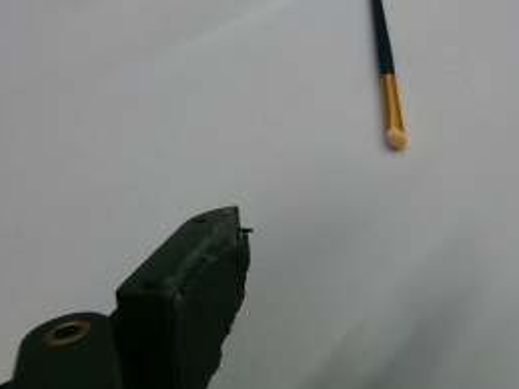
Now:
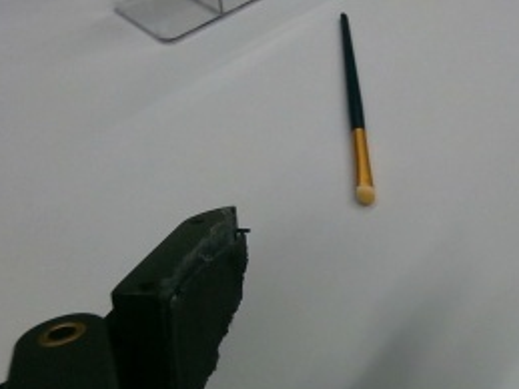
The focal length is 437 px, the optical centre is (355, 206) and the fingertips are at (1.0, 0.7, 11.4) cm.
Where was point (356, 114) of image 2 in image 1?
[385, 59]
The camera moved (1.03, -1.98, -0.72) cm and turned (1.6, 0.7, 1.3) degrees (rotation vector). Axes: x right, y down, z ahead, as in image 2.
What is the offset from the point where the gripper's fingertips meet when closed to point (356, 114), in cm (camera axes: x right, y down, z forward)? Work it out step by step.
In image 1: (385, 59)
Lens distortion: small
Corrected for the turn = (385, 59) rotated by (-1.6, -0.7, -1.3) degrees = (376, 72)
Shift in y = 72 - 114 = -42 px
Pixels from centre = 72 - 206 = -134 px
Depth = (focal length * move down - pixels from centre * move ahead) / shift = (437 * (-1.98) - (-134) * (-0.72)) / (-42) = (-865.26 - 96.48) / (-42) = -961.74 / (-42) = 22.9 cm
Right of the camera = (x - centre x) * depth / focal length = (356 - 355) * 22.9 / 437 = 0.1 cm
Down from the camera = (y - centre y) * depth / focal length = (114 - 206) * 22.9 / 437 = -4.8 cm
Offset = (right, down, depth) - fingertips = (0.1, -4.8, 22.9) - (1.0, 0.7, 11.4) = (-0.9, -5.5, 11.5) cm
Would closing now pinch that exact spot? no
